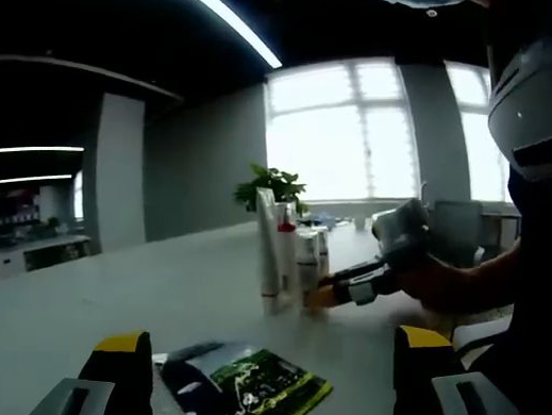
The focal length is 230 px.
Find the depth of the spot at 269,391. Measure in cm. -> 14.9
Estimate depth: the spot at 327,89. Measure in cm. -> 234.2
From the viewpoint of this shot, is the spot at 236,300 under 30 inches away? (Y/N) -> Y
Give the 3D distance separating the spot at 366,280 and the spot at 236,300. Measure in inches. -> 8.9
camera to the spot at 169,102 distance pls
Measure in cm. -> 293.4
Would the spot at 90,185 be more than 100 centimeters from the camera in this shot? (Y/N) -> Y
